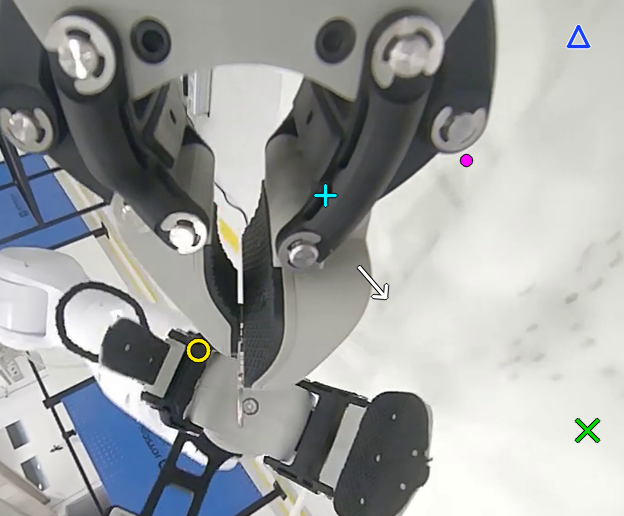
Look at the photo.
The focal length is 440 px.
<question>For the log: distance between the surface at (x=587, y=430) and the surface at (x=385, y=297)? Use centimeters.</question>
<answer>16.6 centimeters</answer>
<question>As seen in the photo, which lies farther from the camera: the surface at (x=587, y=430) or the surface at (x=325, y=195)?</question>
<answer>the surface at (x=587, y=430)</answer>
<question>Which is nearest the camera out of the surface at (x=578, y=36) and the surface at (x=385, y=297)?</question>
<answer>the surface at (x=578, y=36)</answer>
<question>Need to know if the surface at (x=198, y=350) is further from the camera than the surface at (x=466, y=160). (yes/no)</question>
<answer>no</answer>
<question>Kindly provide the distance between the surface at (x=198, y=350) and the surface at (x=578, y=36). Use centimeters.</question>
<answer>21.9 centimeters</answer>
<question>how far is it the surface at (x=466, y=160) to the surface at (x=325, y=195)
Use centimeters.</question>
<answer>21.5 centimeters</answer>
